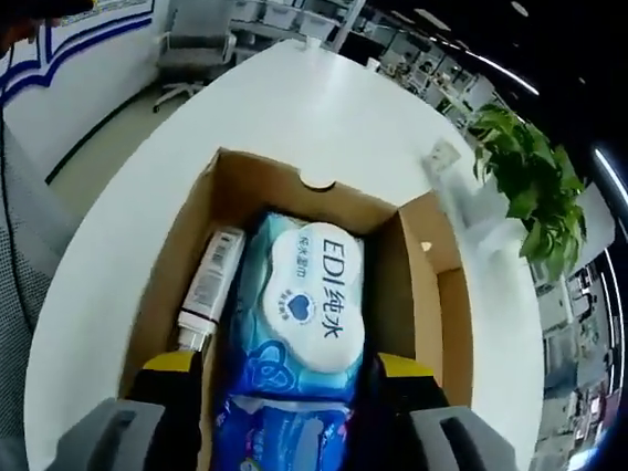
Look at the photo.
<question>Quick check: width of the wipes pack at pixel <297, 333> in inches?</question>
<answer>Roughly 3.4 inches</answer>
